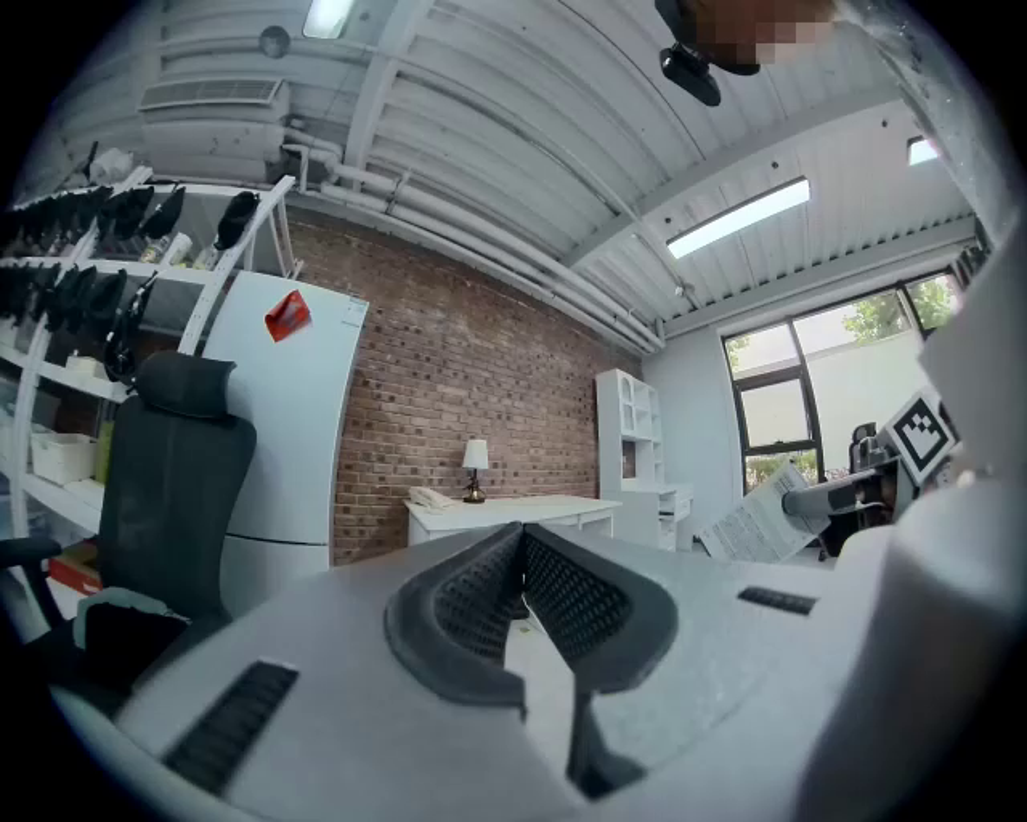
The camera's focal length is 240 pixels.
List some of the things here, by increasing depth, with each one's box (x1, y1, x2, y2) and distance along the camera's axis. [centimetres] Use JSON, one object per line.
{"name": "white telephone", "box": [409, 486, 457, 512], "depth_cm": 111.3}
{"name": "white desk", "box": [404, 496, 621, 546], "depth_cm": 129.8}
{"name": "table lamp", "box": [464, 438, 488, 504], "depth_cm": 139.4}
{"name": "white cabinet", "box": [597, 371, 692, 551], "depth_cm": 166.8}

